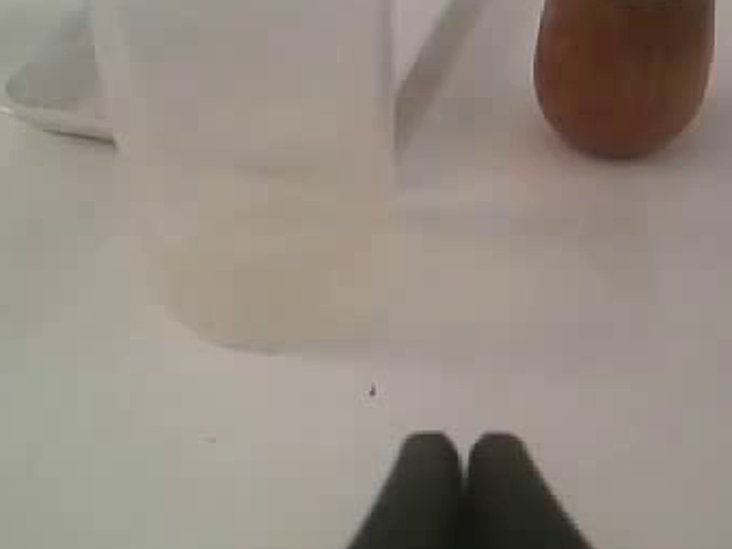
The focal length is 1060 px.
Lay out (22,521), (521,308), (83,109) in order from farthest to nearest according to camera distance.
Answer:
(83,109) > (521,308) > (22,521)

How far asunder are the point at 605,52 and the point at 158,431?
0.747ft

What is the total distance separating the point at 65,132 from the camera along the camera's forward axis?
497 millimetres

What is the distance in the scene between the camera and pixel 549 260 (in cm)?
41.2

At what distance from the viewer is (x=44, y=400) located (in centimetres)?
35.8

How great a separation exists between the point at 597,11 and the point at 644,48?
0.024 metres

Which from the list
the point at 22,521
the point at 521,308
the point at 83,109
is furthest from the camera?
the point at 83,109

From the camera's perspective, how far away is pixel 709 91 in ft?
1.694

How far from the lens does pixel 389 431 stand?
1.125ft

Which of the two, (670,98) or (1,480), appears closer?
(1,480)

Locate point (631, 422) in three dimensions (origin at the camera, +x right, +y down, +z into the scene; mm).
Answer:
(86, 48, 342)

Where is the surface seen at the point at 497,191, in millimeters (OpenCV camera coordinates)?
(56, -36, 452)

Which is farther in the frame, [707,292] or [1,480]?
[707,292]

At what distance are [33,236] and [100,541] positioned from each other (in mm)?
161

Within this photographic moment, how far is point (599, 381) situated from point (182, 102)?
0.538 ft

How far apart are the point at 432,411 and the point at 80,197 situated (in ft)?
0.630

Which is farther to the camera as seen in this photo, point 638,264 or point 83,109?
point 83,109

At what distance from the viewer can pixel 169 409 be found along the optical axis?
0.354 m

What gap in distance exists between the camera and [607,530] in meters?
0.308

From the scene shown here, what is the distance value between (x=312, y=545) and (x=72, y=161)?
0.240m

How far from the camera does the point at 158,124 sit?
32.2 centimetres

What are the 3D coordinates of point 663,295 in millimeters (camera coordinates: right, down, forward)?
(112, 8, 393)

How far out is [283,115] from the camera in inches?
12.61
